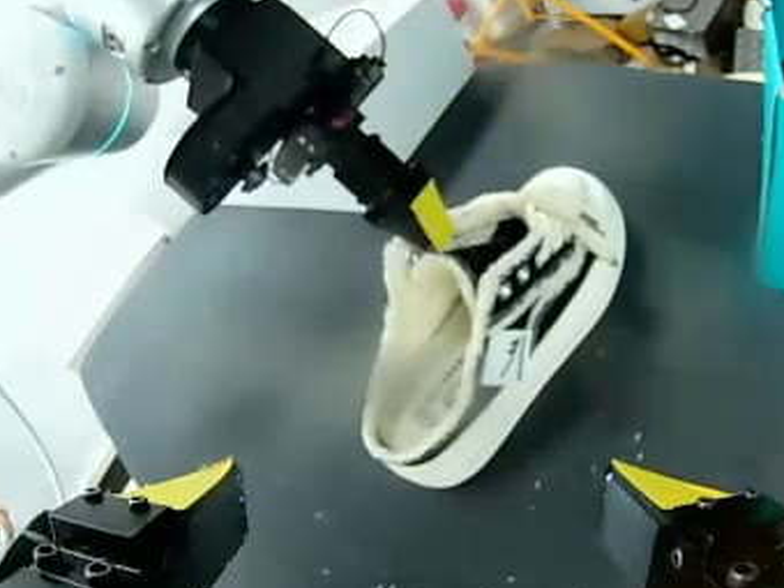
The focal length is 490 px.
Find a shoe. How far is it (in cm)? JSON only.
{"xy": [483, 330], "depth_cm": 26.2}
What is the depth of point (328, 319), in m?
0.445
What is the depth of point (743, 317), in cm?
28.0
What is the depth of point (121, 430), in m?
0.492
